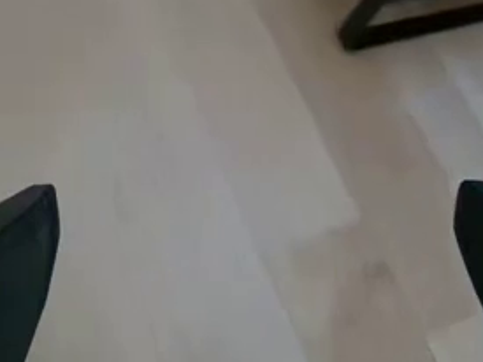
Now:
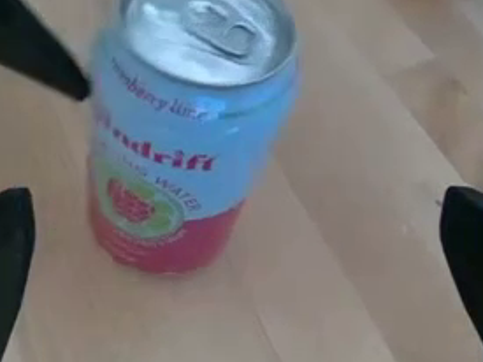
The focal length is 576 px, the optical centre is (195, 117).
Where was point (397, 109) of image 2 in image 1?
[275, 331]
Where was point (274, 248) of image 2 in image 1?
out of view
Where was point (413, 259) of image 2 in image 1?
out of view
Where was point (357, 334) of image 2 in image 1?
out of view
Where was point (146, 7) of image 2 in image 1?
moved
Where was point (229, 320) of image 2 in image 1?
out of view
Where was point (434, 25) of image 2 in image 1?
[371, 149]
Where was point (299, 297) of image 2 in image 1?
out of view
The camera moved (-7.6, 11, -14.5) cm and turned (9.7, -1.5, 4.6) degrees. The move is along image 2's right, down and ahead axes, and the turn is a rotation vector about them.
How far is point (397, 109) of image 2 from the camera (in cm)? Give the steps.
Match in image 1: (275, 331)
Lens distortion: small
Corrected for the turn = (275, 331) rotated by (-9.7, 1.5, -4.6) degrees = (320, 443)
Shift in y = 443 - 109 = 334 px
Pixels from centre = 443 - 117 = 326 px
Depth = (focal length · move down - pixels from centre · move ahead) / shift = (576 · 11 - 326 · (-14.5)) / 334 = (6336 - (-4727)) / 334 = 11063 / 334 = 33.1 cm
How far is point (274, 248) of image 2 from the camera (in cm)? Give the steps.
Match in image 1: out of view, so can't triangulate
Estimated depth ≈ 26.5 cm
